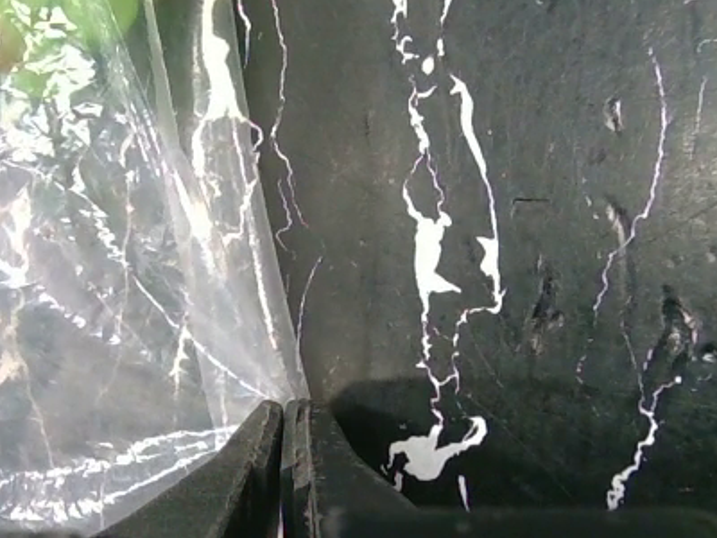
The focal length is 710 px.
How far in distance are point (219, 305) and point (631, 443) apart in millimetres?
95

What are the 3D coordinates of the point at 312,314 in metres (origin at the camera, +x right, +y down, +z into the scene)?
(-0.010, 0.010, 0.154)

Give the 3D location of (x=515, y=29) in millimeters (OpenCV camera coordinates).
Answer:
(27, -42, 128)

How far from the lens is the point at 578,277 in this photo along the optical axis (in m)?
0.121

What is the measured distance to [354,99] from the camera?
14.9 cm

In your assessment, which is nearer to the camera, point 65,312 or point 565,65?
point 565,65

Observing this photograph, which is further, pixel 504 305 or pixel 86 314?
pixel 86 314

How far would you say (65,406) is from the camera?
0.190m

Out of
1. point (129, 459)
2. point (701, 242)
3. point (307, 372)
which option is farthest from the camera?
point (129, 459)

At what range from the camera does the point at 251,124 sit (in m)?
0.165

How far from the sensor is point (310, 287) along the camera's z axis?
0.155 metres

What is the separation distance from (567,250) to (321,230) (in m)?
0.054

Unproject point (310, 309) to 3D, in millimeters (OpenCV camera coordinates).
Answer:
(-11, 9, 155)

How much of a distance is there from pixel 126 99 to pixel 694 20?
0.127 metres

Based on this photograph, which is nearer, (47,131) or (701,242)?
(701,242)

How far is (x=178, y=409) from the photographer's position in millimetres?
171

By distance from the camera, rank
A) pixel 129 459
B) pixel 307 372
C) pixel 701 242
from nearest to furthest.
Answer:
pixel 701 242 < pixel 307 372 < pixel 129 459

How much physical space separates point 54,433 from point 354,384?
0.099m

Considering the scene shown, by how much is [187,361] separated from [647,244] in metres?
0.107

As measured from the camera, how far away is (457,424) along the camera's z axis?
0.133 metres

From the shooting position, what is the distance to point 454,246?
0.135 m

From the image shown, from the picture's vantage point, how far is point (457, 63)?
5.31 inches
